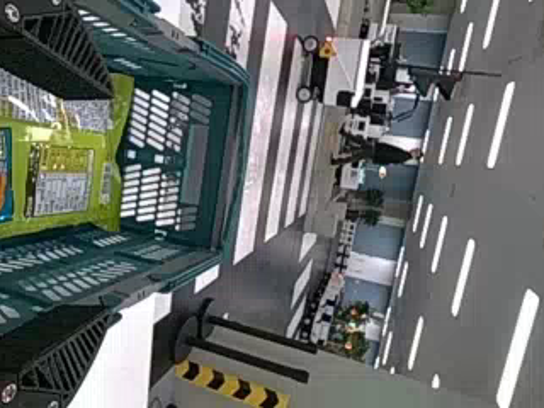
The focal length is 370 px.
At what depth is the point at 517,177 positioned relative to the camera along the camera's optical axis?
4622 mm

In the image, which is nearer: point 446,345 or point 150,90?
point 150,90

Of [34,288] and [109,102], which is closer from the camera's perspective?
[34,288]

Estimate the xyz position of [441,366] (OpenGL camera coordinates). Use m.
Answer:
(2.709, -2.617, -6.070)

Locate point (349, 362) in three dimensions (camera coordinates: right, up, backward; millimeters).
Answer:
(602, -1249, -2927)

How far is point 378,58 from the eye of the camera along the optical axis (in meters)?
8.053

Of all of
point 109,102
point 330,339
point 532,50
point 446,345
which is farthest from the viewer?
point 330,339

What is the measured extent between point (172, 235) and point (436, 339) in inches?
292.08

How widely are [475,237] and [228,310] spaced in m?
4.281

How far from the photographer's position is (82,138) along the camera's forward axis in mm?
311

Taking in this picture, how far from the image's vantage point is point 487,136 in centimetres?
623.5

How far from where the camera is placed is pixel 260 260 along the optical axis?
13.862 ft

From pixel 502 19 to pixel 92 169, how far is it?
830.0 centimetres

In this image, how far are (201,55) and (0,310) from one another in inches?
8.65

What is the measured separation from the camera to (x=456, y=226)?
7004 mm

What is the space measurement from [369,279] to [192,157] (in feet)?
48.349

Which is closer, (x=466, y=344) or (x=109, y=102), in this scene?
(x=109, y=102)

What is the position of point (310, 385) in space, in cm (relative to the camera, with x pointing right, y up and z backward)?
(26.2, -125.9, -257.5)

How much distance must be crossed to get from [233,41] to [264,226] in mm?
2097

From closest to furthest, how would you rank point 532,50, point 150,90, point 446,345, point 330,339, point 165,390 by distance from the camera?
point 150,90, point 165,390, point 532,50, point 446,345, point 330,339

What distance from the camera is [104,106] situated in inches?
13.12

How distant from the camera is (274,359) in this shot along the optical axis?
282.7 centimetres

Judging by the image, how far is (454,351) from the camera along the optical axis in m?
5.563
